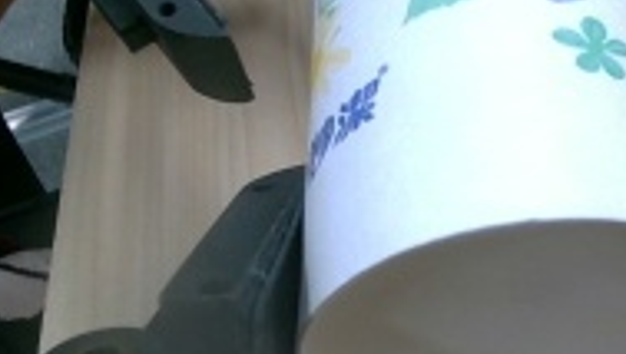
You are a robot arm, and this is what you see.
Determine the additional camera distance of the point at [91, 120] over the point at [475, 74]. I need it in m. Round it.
About 0.21m.

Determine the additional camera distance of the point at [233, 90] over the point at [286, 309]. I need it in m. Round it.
About 0.06m.

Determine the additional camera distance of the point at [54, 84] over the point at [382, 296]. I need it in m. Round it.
About 1.20m.

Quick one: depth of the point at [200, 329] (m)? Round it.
Its depth is about 0.06m.

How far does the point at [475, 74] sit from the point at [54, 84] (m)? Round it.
Approximately 1.28m.

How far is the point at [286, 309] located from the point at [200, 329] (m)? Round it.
Close to 0.01m.

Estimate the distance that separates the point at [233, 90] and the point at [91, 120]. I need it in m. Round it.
Approximately 0.15m.

